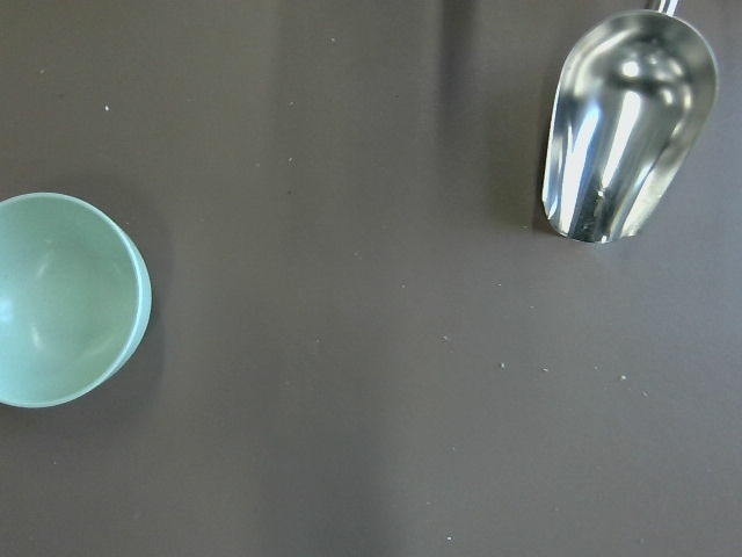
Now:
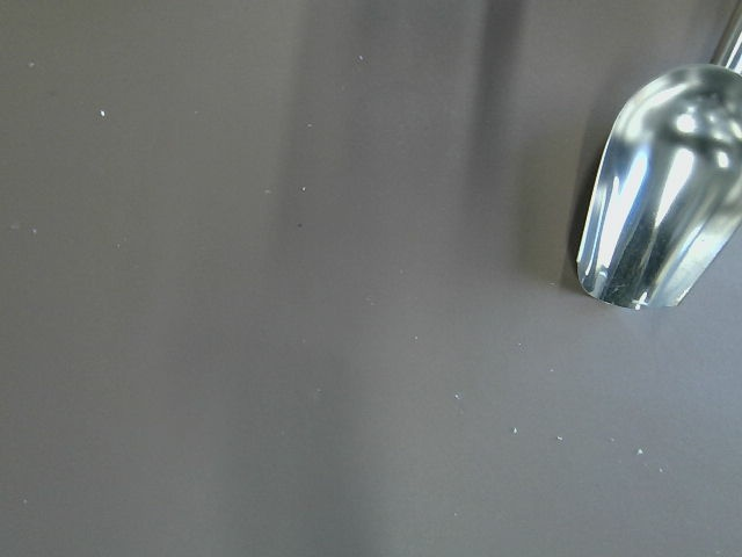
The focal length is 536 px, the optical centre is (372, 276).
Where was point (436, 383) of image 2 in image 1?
[425, 327]
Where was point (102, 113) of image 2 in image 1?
[106, 108]
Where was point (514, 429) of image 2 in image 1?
[501, 364]
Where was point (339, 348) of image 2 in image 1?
[332, 302]
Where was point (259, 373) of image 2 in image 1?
[260, 331]
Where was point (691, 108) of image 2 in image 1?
[633, 53]
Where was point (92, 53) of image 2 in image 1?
[94, 58]
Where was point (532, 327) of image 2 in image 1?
[510, 269]
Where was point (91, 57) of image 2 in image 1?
[93, 61]
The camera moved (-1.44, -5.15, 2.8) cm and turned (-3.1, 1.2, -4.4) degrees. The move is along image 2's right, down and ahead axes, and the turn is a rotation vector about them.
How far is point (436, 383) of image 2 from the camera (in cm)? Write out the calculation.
Same point in image 1: (425, 327)
Lens distortion: small
With the camera's turn undone = (425, 327) rotated by (3.1, -1.2, 4.4) degrees = (411, 301)
Parallax in y = 301 - 383 = -82 px
Pixels from centre = 301 - 276 = 25 px
Depth = (focal length * move down - pixels from centre * move ahead) / parallax = (536 * (-5.15) - 25 * 2.8) / (-82) = (-2760.4 - 70) / (-82) = -2830.4 / (-82) = 34.5 cm
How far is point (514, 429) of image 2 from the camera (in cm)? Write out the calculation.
Same point in image 1: (501, 364)
Lens distortion: small
With the camera's turn undone = (501, 364) rotated by (3.1, -1.2, 4.4) degrees = (482, 343)
Parallax in y = 343 - 429 = -86 px
Pixels from centre = 343 - 276 = 67 px
Depth = (focal length * move down - pixels from centre * move ahead) / parallax = (536 * (-5.15) - 67 * 2.8) / (-86) = (-2760.4 - 187.6) / (-86) = -2948 / (-86) = 34.3 cm
